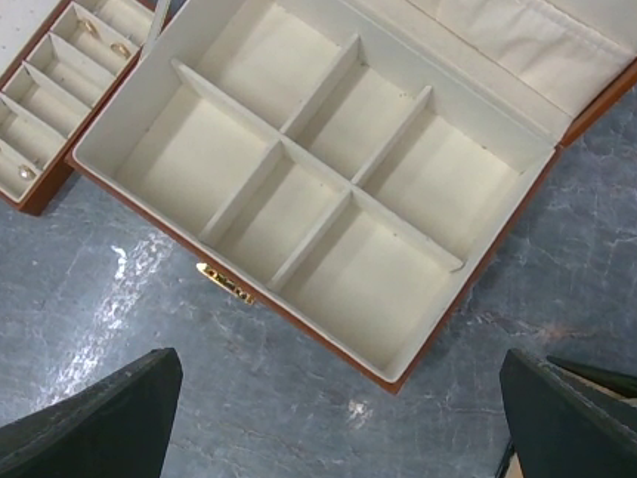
Under 20 cm from the camera, the spot at pixel x=636, y=148? Answer yes or no.
no
the spot at pixel x=448, y=231 further than 80 cm from cam
Answer yes or no.
no
What's the length of the vector from the spot at pixel x=448, y=231 to the spot at pixel x=376, y=471? Answer in cm. Digits only.
16.4
What is the distance between the camera and the spot at pixel x=376, y=471? Answer in cm. Digits only.
36.5
Please report the distance between the lens and the spot at pixel x=185, y=419. Answer in cm. Digits only.
37.2
Please report the distance between the lens and the spot at pixel x=631, y=213. Answer in cm. Digits only.
38.4
Give me the range from the camera to the spot at pixel x=312, y=264. Answer in cm. Digits only.
37.7
Say the depth of the spot at pixel x=432, y=225. Answer in cm. Digits only.
38.0
